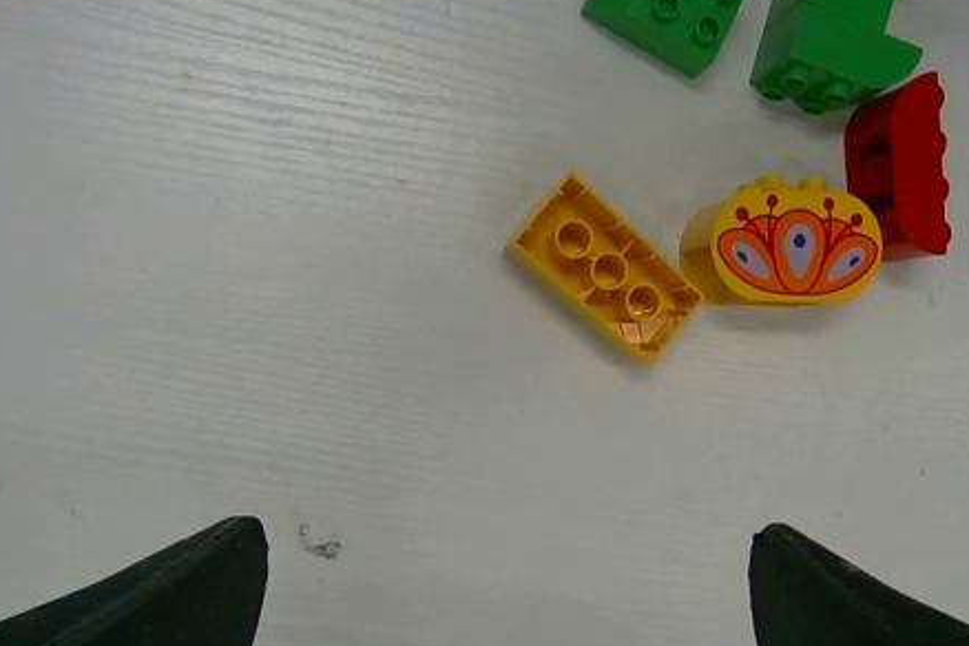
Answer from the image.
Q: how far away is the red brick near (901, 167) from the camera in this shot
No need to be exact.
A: 30 cm
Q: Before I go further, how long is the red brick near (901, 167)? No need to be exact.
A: 6 cm
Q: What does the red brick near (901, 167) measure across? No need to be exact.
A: 3 cm
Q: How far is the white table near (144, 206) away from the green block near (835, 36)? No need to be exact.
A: 23 cm
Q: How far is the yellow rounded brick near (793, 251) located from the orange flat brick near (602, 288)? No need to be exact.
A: 7 cm
